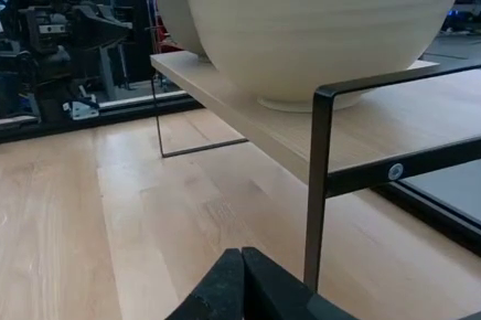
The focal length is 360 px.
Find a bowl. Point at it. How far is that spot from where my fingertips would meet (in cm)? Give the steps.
Where the fingertips would meet: pixel (236, 262), depth ~ 10.9 cm
Bowl: pixel (288, 45), depth ~ 16.9 cm
Forward = object depth - fingertip depth = 16.9 - 10.9 = 6.0 cm
Right of the fingertips ~ 3.0 cm
Down from the fingertips ~ -9.2 cm
Straight-line distance = sqrt(forward**2 + right**2 + down**2) = sqrt(6.0**2 + 3.0**2 + (-9.2)**2) = 11.4 cm
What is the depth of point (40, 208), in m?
0.446
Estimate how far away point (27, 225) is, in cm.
41.2
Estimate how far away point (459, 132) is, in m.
0.170
